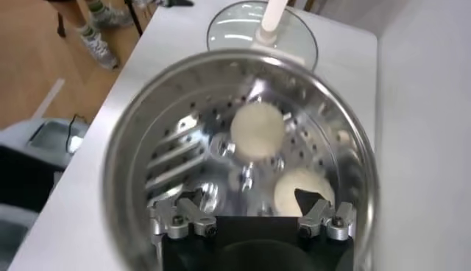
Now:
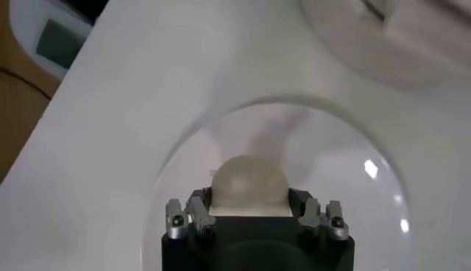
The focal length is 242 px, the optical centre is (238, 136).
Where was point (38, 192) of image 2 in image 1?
out of view
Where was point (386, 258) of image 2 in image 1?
out of view
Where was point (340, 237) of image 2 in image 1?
on the gripper
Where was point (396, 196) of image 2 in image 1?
out of view
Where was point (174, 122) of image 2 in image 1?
out of view
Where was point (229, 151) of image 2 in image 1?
out of view
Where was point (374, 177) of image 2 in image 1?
out of view
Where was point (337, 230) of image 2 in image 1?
on the gripper
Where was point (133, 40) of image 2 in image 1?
out of view
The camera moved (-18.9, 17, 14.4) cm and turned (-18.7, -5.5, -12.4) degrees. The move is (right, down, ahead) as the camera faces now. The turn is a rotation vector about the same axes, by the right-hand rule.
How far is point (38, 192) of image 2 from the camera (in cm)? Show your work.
In image 1: out of view, so can't triangulate
Depth ≈ 28.4 cm
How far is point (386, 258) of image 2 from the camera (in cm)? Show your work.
In image 1: out of view, so can't triangulate
Depth ≈ 31.2 cm
